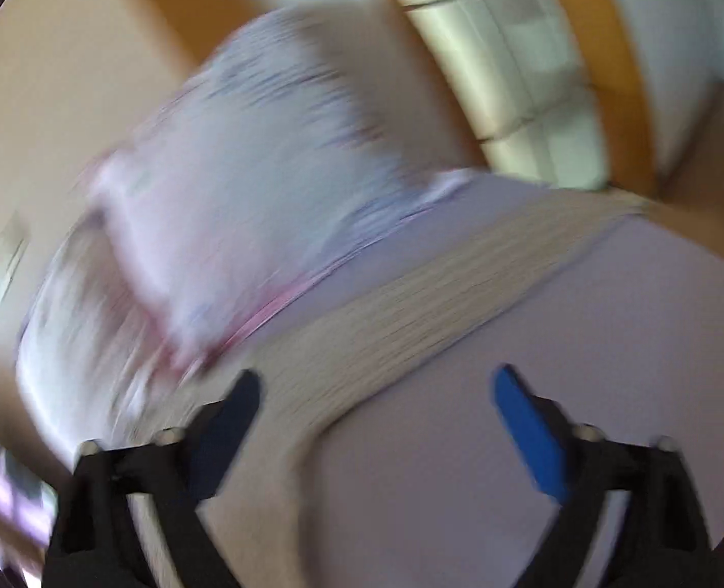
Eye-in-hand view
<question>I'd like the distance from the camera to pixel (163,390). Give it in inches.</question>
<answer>15.0 in</answer>
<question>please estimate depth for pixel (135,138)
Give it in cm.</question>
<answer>29.4 cm</answer>
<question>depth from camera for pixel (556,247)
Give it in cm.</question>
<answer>20.7 cm</answer>
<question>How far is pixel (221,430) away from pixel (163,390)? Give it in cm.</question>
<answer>40.5 cm</answer>
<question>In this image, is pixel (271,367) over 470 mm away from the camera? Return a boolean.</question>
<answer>false</answer>
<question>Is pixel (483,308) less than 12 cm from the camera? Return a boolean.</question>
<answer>false</answer>
